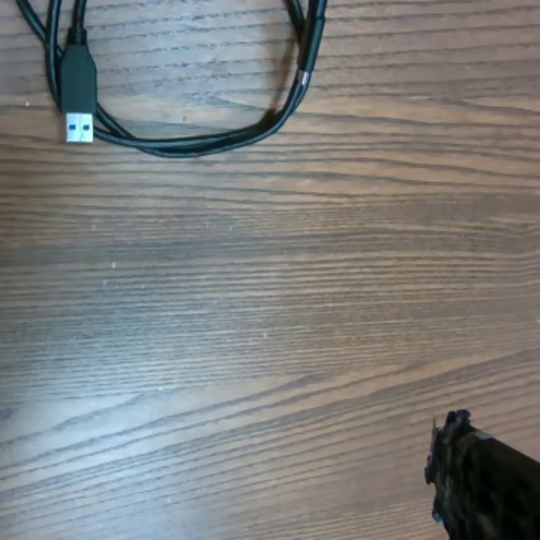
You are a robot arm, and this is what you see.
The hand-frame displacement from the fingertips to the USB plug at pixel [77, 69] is 6 cm to the left, 6 cm up and 16 cm forward.
